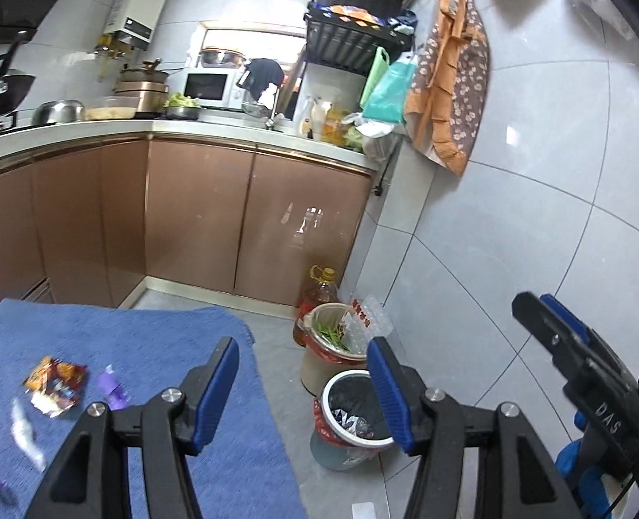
Query: point (148, 109) or point (253, 49) nearer to camera
Result: point (148, 109)
Query: Estimate the distance from the camera to point (524, 283). (Unit: centimetres)
Result: 41.0 cm
Query: I'd like the distance from the camera to point (463, 66). (Unit: centimetres)
Result: 54.9 cm
Query: How far does the camera sit from point (392, 241)? (Unit: centimetres)
Result: 92.6 cm
Query: Length of the straight line joining point (148, 109) and point (218, 200)? (Unit: centimetres)
Result: 69.9 cm
Query: What is the true 3D distance from point (253, 49) to point (524, 283)? (Unit: centimetres)
Result: 174.8 cm
Query: What's the range from the camera to point (218, 200)? (Unit: centimetres)
Result: 99.8 cm
Query: Work out how far point (300, 270) is from the camera's viewpoint. (Unit: centimetres)
Result: 115.1 cm
